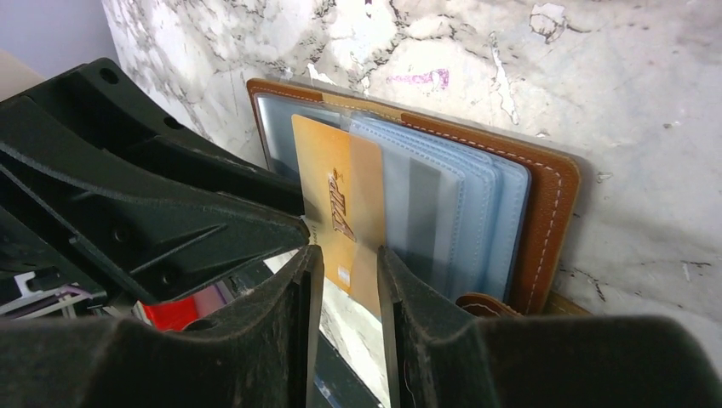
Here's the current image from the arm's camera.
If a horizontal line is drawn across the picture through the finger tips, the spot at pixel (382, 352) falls below it.
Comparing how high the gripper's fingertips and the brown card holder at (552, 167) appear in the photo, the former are lower.
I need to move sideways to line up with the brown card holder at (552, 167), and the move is 5 centimeters to the right.
